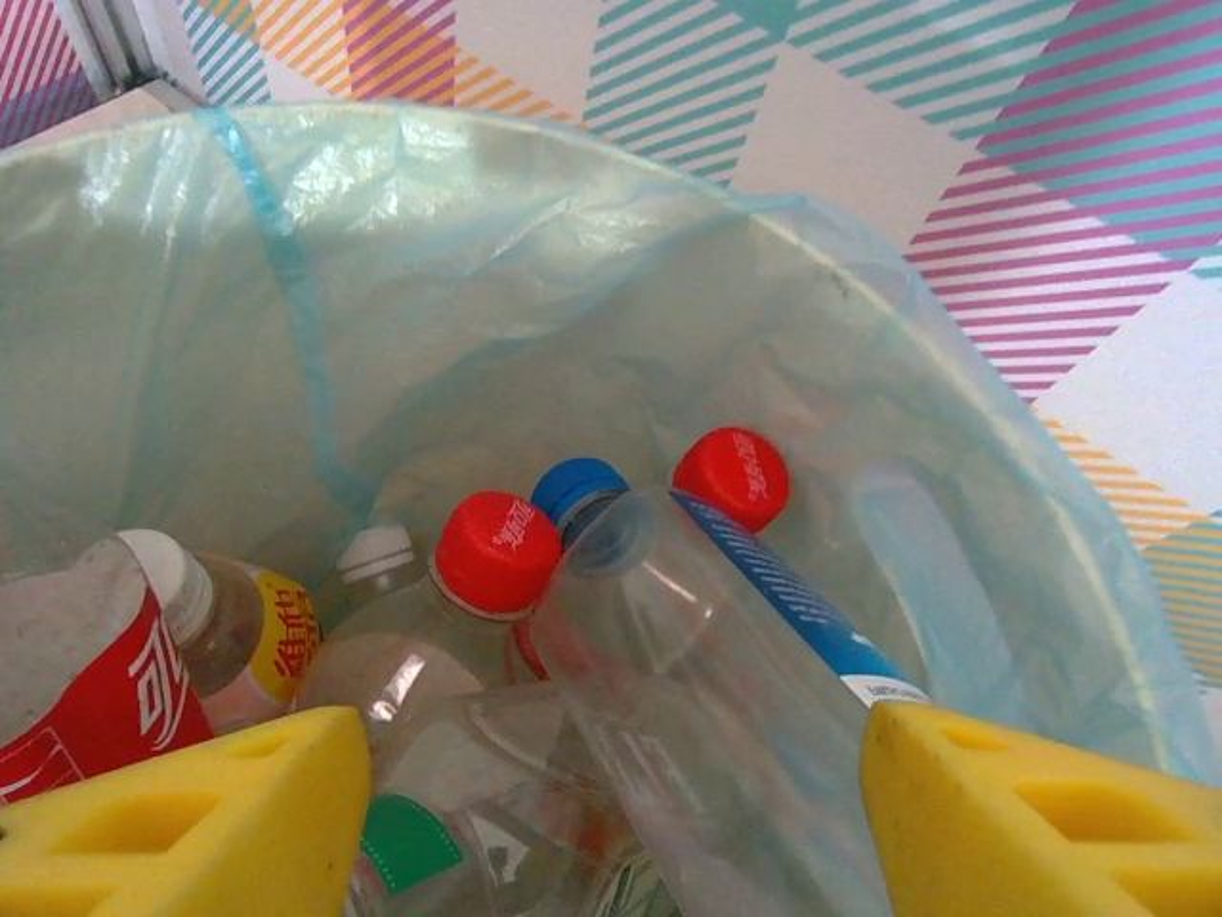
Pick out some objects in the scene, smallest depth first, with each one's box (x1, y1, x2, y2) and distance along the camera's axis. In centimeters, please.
- clear plastic bottle: [296, 491, 559, 755]; 19.1 cm
- bottle with yellow label: [120, 529, 319, 734]; 22.2 cm

